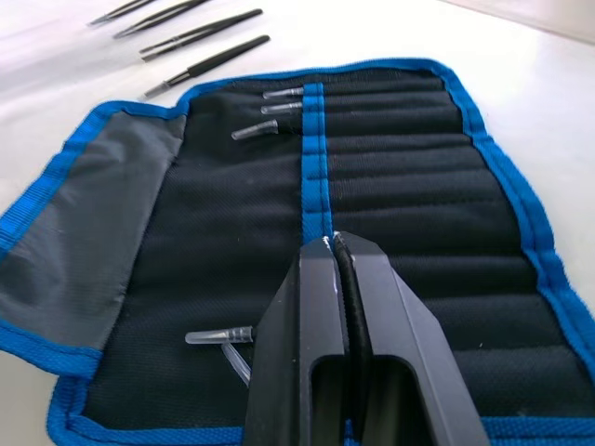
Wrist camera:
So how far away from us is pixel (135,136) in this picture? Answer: The camera is 8.1 inches from pixel (135,136).
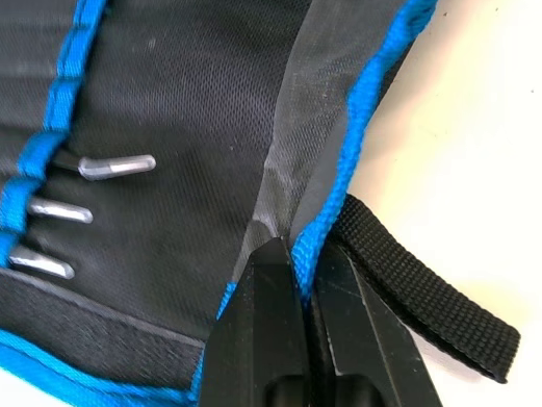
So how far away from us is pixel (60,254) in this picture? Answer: The camera is 4.8 inches from pixel (60,254).
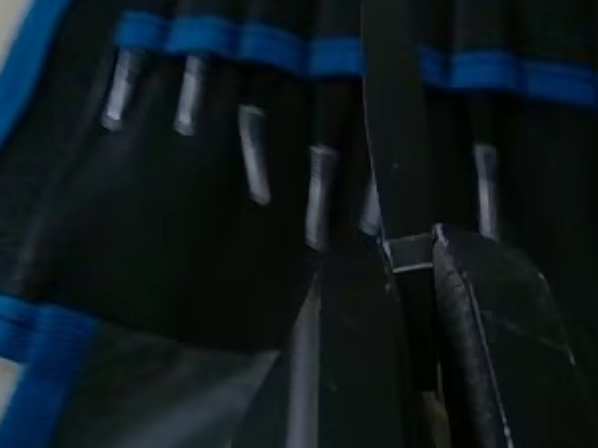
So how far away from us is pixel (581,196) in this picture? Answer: The camera is 7.0 inches from pixel (581,196).
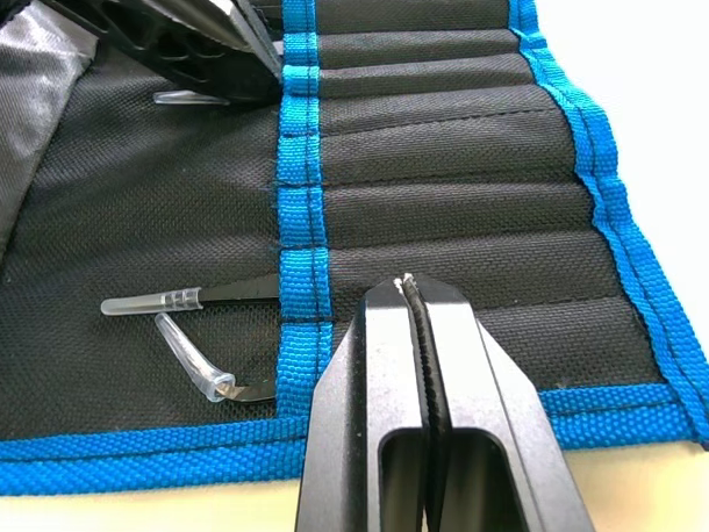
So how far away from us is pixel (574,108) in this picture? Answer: The camera is 5.1 inches from pixel (574,108).
